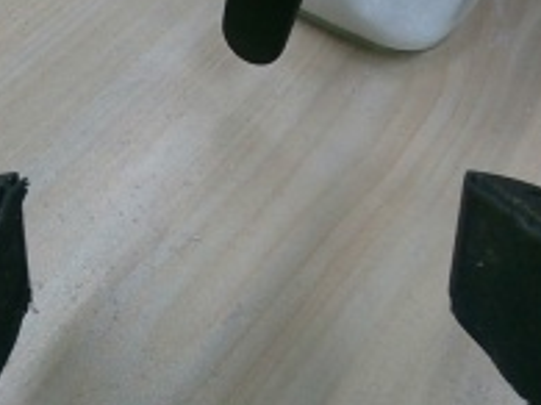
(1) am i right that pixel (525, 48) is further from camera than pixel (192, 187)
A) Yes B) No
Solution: A) Yes
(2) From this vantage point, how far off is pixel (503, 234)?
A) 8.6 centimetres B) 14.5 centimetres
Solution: A) 8.6 centimetres
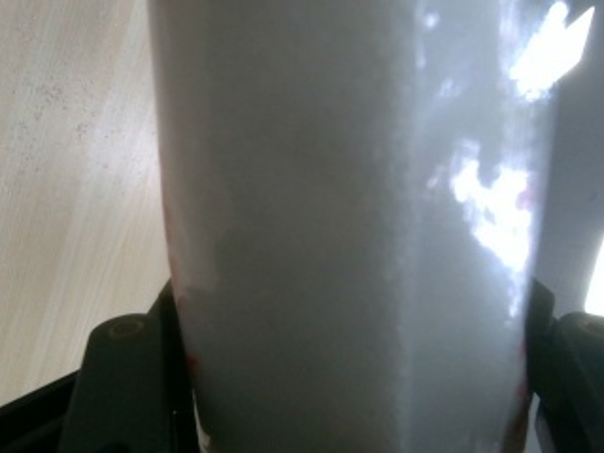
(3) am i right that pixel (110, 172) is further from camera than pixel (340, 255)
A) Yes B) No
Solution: A) Yes
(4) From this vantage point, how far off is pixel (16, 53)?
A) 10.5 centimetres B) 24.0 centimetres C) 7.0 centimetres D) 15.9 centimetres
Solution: D) 15.9 centimetres
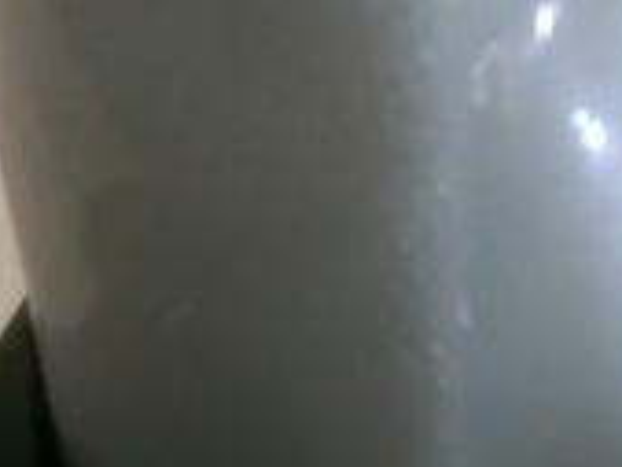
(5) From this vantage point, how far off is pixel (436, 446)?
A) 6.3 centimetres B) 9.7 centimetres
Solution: A) 6.3 centimetres
